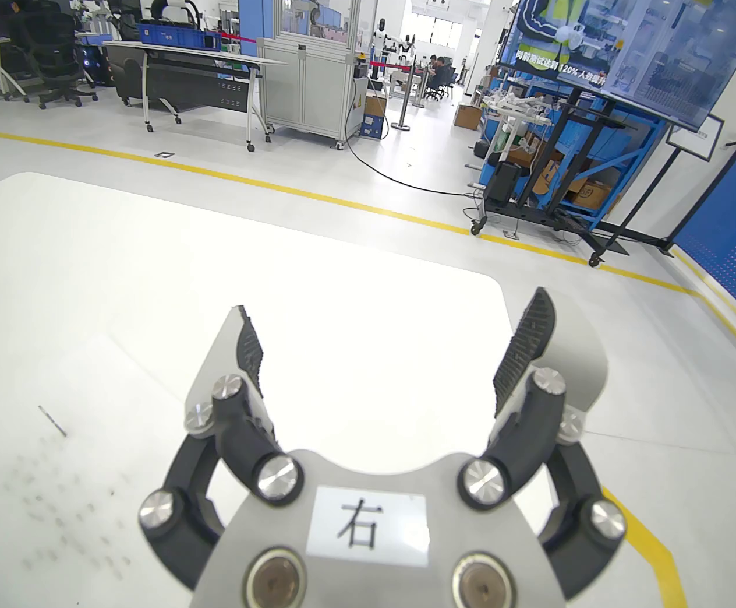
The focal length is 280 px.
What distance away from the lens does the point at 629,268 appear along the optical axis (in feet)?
6.917

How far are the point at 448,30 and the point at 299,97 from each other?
500.0 cm

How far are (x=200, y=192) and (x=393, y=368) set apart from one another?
2135 mm

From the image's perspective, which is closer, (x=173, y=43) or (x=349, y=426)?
(x=349, y=426)

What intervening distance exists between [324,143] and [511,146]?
76.95 inches

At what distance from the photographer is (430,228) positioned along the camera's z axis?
2.028 m

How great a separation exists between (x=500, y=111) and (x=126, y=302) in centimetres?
308.5

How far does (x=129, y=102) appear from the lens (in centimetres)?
315.4

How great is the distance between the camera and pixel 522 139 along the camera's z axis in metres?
2.541

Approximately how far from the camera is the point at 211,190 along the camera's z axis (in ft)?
6.277

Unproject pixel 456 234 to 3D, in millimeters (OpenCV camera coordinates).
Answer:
(680, -525, 2029)

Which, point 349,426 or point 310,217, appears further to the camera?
point 310,217

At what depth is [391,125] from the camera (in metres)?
3.989

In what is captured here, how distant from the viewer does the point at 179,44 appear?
82.46 inches

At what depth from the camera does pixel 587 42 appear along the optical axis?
136.8 cm

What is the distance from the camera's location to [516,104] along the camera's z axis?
7.867 feet

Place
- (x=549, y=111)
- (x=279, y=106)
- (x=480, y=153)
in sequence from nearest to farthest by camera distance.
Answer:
(x=549, y=111) < (x=279, y=106) < (x=480, y=153)

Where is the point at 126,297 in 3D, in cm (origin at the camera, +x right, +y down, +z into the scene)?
(-31.2, -0.9, 34.5)

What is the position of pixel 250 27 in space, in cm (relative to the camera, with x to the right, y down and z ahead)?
(-246.0, -574.6, 509.6)

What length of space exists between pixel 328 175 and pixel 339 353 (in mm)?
2391

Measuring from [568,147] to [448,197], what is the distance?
101.8cm

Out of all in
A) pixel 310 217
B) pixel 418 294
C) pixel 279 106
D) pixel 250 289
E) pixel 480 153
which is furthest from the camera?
pixel 480 153

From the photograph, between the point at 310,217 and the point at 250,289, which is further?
the point at 310,217
